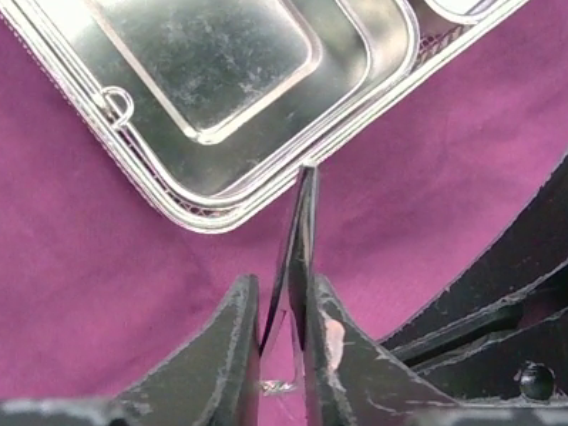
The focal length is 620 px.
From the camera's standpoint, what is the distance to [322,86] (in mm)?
348

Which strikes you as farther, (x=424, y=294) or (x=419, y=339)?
(x=424, y=294)

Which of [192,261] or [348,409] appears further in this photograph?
[192,261]

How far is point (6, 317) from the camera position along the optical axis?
0.979ft

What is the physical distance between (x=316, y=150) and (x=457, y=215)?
13.3cm

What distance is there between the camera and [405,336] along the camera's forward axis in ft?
0.552

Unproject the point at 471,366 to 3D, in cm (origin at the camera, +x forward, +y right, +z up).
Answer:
(14.8, 4.6, -3.7)

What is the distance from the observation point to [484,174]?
38.2 centimetres

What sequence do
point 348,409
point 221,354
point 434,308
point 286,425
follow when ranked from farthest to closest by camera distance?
point 286,425 → point 434,308 → point 221,354 → point 348,409

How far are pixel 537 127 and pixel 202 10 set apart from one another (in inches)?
8.82

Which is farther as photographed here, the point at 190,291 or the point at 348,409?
the point at 190,291

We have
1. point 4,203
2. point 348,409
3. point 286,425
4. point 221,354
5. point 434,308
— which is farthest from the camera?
point 286,425

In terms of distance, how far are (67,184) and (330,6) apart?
176 millimetres

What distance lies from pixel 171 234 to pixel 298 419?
12.2cm

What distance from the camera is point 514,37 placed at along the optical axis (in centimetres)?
39.6

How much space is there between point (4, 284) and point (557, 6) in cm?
37.8

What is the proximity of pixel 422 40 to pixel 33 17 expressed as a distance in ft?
0.618

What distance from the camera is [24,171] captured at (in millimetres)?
306

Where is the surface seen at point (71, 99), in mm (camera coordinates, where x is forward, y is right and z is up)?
(249, -86, 46)

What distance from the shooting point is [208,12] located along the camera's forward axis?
0.331 meters

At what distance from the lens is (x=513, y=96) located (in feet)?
1.286

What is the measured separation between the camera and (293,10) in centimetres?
34.7

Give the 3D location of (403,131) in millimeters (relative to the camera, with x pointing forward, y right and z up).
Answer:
(368, 72, 49)
